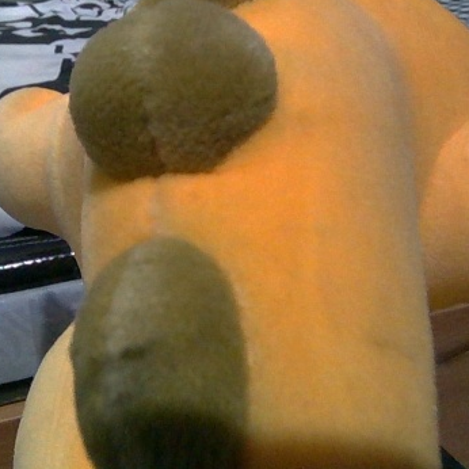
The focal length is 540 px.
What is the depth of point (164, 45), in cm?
6.4
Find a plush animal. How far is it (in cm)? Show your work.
Pixel: (228, 151)
Endpoints: (84, 51), (435, 422)
Apparent size = √((435 - 84)² + (422 - 51)²) = 511 px
Real size ≈ 6.2 cm
Depth = focal length · real size / apparent size = 540 · 6.2 / 511 = 6.6 cm
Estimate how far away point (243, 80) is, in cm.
6.5
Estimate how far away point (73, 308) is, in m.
0.292
